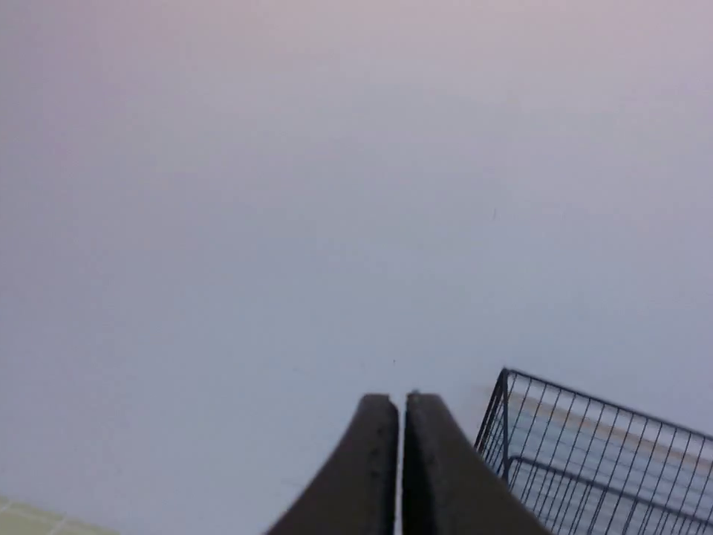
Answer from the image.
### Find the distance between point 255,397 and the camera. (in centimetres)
56.5

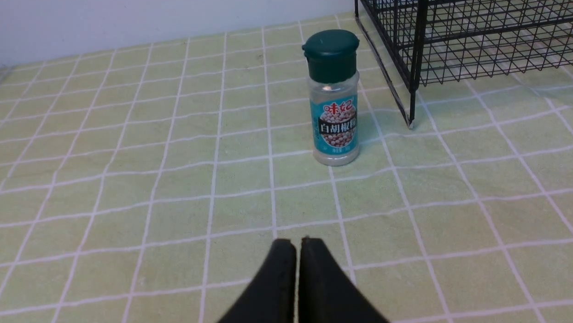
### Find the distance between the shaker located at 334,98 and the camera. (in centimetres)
29.8

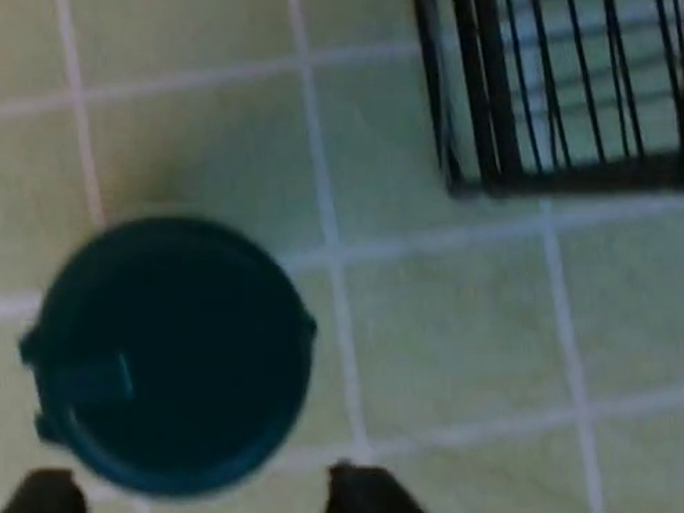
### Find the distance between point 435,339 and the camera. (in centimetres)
26.8

